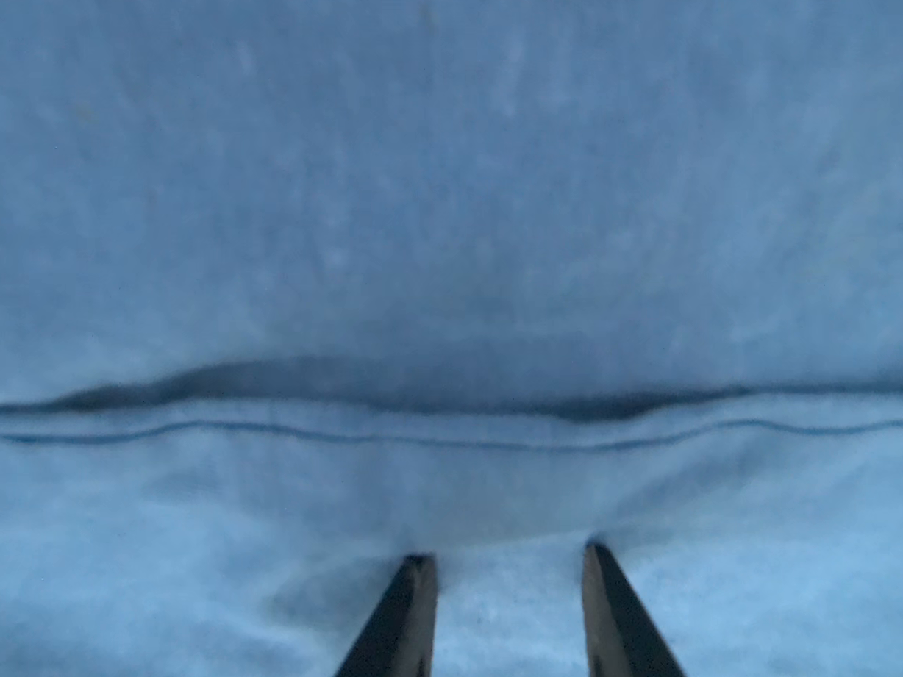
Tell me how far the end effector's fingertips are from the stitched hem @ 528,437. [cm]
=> My estimate: 3.3 cm.
